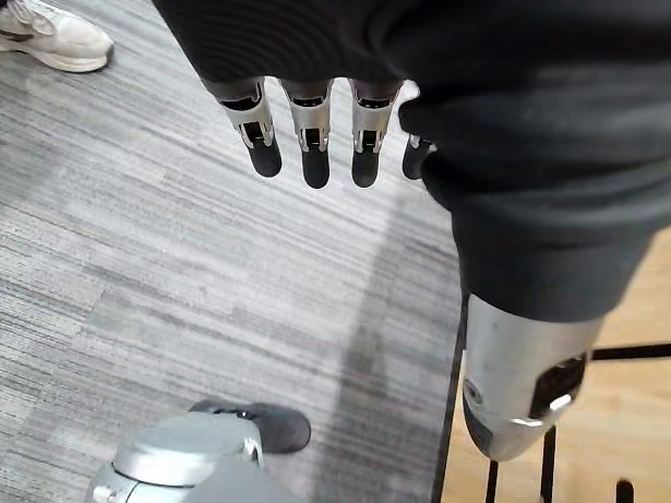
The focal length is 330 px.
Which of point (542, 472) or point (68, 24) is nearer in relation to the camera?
point (542, 472)

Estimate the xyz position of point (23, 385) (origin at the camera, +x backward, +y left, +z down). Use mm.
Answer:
(-464, 430, 186)

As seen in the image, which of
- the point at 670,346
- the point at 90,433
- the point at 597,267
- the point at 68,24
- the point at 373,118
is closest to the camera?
the point at 597,267

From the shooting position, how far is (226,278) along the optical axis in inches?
22.78

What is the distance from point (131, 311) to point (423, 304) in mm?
518

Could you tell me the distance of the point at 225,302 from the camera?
1.853 feet

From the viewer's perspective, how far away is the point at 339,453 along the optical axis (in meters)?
0.532

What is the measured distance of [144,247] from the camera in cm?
56.4

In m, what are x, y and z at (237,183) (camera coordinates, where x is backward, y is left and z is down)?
(-0.647, 0.187, -0.129)

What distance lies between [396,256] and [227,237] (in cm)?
33.4

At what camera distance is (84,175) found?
58.1 cm

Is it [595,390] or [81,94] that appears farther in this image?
[81,94]

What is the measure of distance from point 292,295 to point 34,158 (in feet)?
1.574

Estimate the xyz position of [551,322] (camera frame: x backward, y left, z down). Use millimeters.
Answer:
(-68, -46, 15)

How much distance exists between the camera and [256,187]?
25.78 inches

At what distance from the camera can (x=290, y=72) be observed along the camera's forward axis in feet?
0.292

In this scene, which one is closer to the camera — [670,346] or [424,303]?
[670,346]

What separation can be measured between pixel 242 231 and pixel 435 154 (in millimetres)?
577

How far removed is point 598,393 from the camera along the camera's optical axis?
0.318 metres

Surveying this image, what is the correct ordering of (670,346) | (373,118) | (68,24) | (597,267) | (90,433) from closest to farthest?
(597,267)
(373,118)
(670,346)
(90,433)
(68,24)

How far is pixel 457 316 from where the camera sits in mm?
676

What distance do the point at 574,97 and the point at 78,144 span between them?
746 millimetres

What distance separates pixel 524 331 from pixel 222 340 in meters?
0.539
